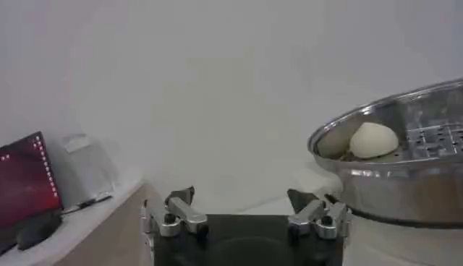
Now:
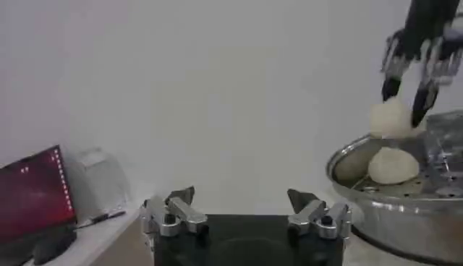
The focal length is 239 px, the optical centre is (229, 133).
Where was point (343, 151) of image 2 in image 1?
[326, 127]
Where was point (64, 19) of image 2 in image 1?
out of view
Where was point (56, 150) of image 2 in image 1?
[37, 137]
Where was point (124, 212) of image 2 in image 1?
[111, 196]
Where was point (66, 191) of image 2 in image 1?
[50, 179]
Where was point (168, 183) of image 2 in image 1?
[154, 168]
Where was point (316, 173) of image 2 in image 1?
[302, 153]
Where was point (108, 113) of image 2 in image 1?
[90, 97]
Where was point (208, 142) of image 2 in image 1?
[195, 124]
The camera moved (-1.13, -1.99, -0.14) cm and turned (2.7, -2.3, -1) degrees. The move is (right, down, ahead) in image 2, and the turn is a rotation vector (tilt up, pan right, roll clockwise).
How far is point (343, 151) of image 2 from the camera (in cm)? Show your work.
Same point in image 1: (326, 127)
Lens distortion: small
Without the rotation = (326, 127) rotated by (-2.7, 2.3, 1) degrees = (337, 140)
Shift in y = 140 - 151 = -11 px
Pixels from centre = 140 - 133 = 7 px
Depth = (focal length * move down - pixels from centre * move ahead) / shift = (239 * (-1.99) - 7 * (-0.14)) / (-11) = (-475.61 - (-0.98)) / (-11) = -474.63 / (-11) = 43.1 cm
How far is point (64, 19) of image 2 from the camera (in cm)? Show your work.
Same point in image 1: out of view, so can't triangulate
Depth by eye ~ 72.7 cm
